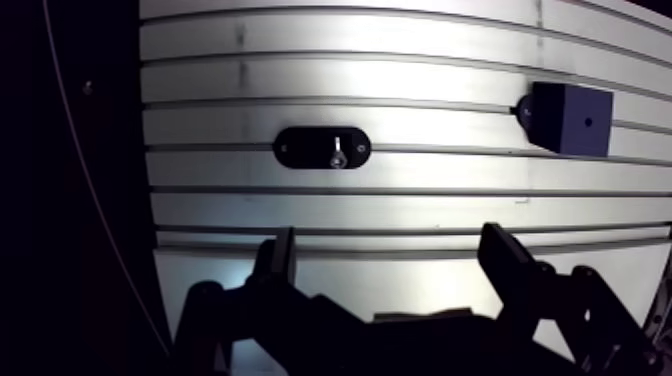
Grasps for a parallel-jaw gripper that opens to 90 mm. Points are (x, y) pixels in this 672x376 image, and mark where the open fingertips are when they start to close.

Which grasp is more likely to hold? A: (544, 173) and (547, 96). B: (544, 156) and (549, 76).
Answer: B

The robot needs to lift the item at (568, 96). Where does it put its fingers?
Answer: [[562, 157], [569, 79]]

